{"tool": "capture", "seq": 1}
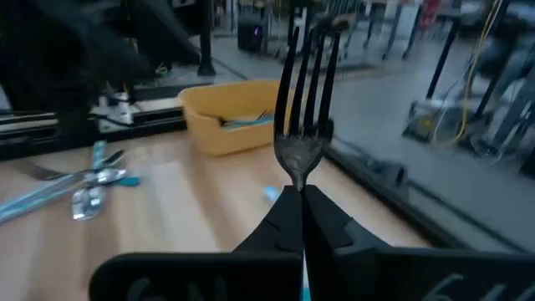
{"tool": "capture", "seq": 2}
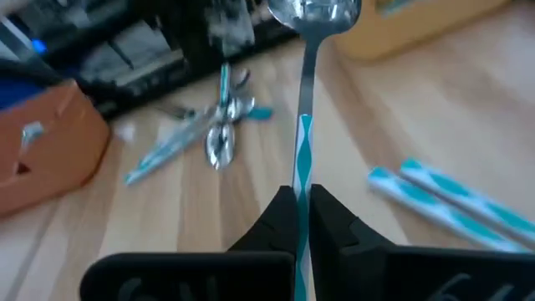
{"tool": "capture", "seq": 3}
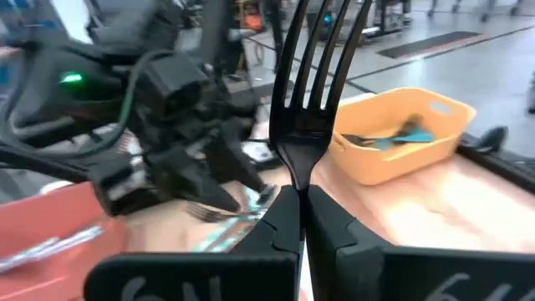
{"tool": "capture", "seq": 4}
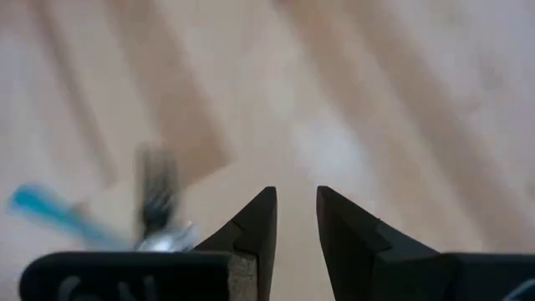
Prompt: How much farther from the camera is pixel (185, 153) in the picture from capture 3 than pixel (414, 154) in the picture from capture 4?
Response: 0.04 metres

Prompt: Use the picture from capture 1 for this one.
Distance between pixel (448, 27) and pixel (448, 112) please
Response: approx. 0.80 metres

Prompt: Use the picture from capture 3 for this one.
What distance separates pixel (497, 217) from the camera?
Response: approx. 0.33 metres

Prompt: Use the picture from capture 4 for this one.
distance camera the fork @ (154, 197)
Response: approx. 0.20 metres

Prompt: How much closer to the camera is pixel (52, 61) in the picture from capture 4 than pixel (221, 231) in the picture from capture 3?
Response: 0.14 metres

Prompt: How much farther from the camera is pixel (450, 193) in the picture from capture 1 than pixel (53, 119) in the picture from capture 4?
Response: 1.55 metres

